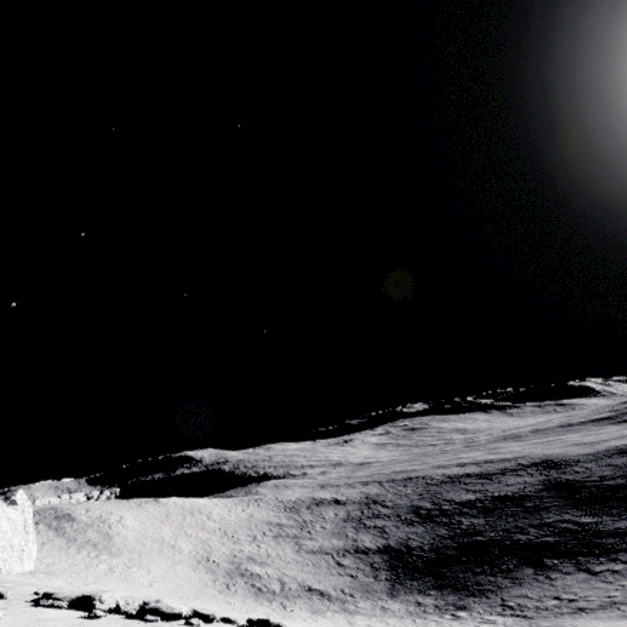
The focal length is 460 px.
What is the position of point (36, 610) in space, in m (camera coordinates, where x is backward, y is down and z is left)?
(-11.90, 8.26, 7.60)

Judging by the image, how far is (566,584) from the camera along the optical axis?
39877 mm

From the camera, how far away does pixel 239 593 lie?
4907 cm

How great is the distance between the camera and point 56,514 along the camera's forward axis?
6526 centimetres

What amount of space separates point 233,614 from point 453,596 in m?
35.2

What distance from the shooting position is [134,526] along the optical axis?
65.0 m

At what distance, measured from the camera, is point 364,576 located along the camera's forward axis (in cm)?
5438

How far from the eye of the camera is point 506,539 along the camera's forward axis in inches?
2196

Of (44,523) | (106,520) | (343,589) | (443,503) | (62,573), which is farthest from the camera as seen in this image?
(443,503)

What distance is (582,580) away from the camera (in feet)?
130

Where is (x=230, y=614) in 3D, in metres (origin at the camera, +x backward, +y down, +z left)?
(-19.25, 13.53, 3.67)

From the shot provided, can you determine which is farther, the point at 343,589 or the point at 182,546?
the point at 182,546

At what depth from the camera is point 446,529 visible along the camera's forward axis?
212ft

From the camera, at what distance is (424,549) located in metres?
59.5

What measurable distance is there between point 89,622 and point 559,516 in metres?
63.4

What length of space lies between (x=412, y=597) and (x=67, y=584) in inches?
1345

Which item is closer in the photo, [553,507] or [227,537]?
[553,507]

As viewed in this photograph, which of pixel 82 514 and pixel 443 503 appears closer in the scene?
pixel 82 514

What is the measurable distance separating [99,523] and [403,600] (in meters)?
43.6

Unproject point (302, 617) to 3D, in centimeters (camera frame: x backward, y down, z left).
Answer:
(-4221, 2994, 112)

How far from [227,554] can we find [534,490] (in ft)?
160

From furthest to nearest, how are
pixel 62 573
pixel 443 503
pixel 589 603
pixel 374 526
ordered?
1. pixel 443 503
2. pixel 374 526
3. pixel 62 573
4. pixel 589 603

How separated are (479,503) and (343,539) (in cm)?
2335
